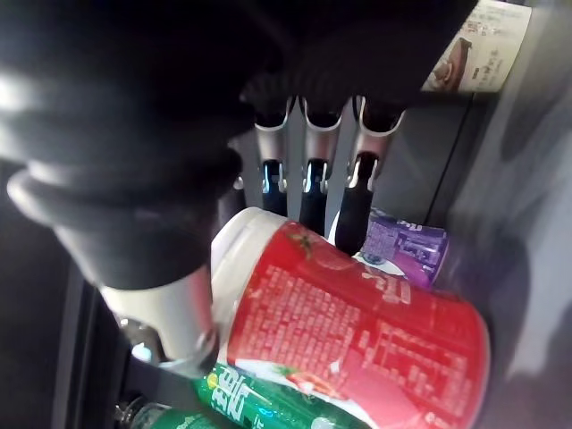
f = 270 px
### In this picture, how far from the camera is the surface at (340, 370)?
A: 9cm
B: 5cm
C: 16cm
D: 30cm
A

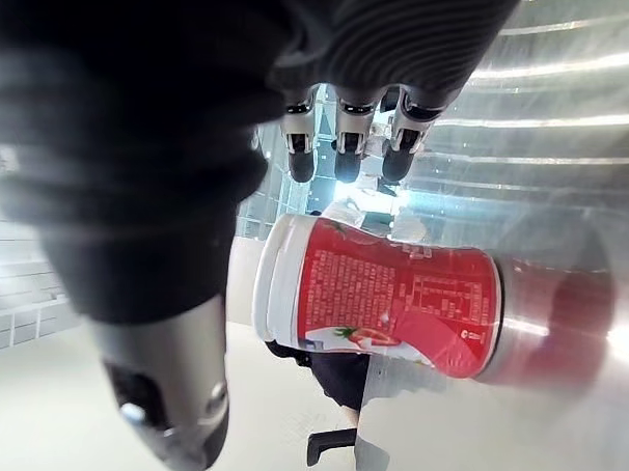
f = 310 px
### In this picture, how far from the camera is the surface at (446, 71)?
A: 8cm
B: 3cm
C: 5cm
A

